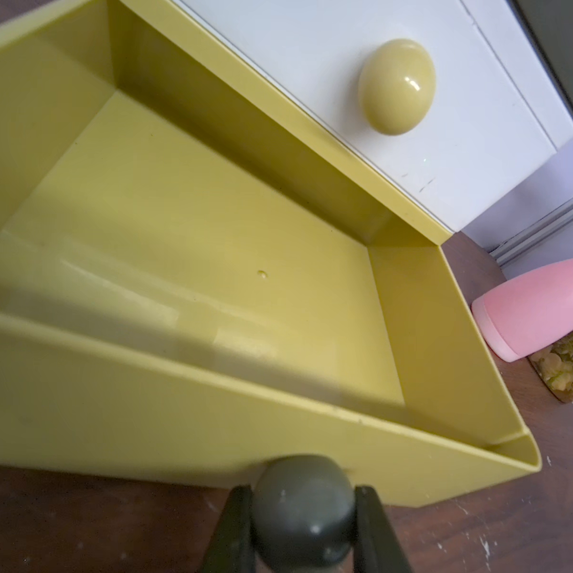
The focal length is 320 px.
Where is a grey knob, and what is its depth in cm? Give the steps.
Pixel: (302, 494)
Opposite edges: (252, 514), (354, 514)
Span in the image = 354 − 252 = 102 px
Physical span ≈ 2.5 cm
Depth = focal length × physical span / span in the image = 320 × 2.5 / 102 = 7.8 cm
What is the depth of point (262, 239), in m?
0.175
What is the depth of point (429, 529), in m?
0.176
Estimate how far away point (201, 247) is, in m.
0.144
